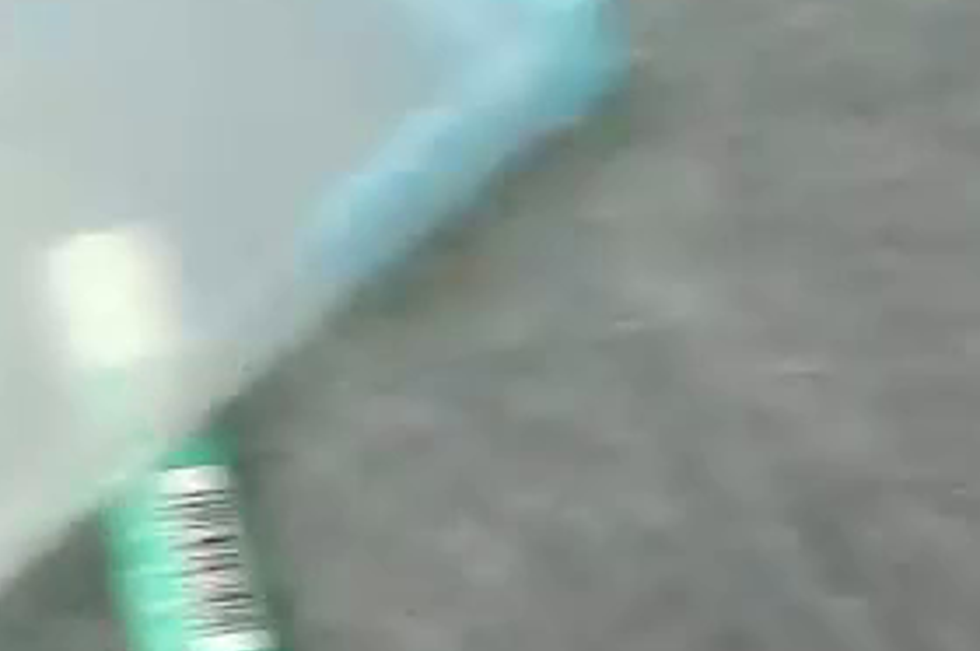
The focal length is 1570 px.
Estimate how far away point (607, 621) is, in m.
0.256
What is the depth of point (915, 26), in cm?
32.5
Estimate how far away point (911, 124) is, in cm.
31.5
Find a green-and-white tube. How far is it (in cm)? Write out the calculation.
Position in the image: (180, 575)
Edges: (124, 622), (261, 591)
Size in pixels = √((261 - 124)² + (622 - 591)²) = 140 px
True size ≈ 2.2 cm
Depth = focal length · true size / size in pixels = 1570 · 2.2 / 140 = 24.7 cm
